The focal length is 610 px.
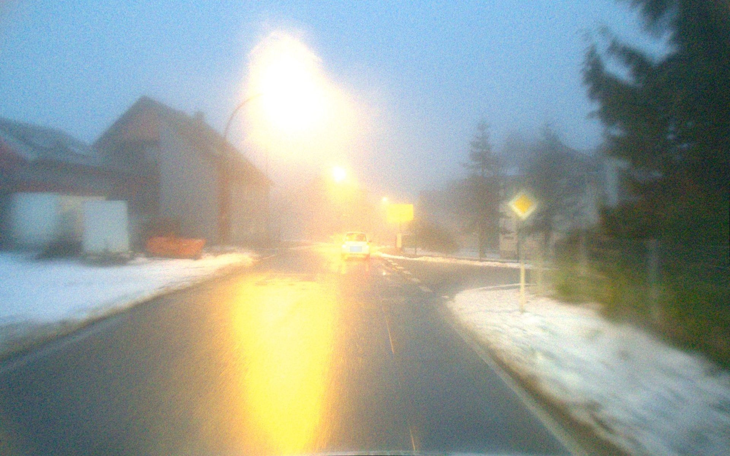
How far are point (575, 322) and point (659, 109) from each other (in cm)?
585

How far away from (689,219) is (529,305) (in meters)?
4.97

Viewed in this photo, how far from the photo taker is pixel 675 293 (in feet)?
24.3

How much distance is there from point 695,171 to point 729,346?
31.1 ft

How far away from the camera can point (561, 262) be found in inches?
429

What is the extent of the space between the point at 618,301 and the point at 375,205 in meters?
59.4

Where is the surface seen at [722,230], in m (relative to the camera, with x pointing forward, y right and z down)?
(6.67, 3.82, 0.06)

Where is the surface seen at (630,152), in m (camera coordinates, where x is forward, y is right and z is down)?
(15.79, 6.66, -1.75)

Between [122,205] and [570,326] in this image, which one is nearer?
[570,326]

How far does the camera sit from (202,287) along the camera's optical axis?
16.0 m

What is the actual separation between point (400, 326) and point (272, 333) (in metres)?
2.02

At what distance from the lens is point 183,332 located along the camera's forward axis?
8.92 metres

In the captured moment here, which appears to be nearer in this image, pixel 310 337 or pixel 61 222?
pixel 310 337

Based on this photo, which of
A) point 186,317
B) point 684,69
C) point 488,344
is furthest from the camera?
point 684,69

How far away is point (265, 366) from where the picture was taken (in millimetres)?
6892

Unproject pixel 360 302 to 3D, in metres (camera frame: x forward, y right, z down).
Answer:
(13.53, -0.23, 1.63)

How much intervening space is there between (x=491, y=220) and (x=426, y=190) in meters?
57.2

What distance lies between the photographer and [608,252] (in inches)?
366

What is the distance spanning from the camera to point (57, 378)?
6224 millimetres

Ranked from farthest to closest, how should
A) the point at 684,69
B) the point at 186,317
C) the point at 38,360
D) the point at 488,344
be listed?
the point at 684,69 → the point at 186,317 → the point at 488,344 → the point at 38,360

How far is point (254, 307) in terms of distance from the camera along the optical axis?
11.8 meters

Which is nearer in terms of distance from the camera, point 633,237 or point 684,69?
point 633,237

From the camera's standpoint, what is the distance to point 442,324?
34.2 ft
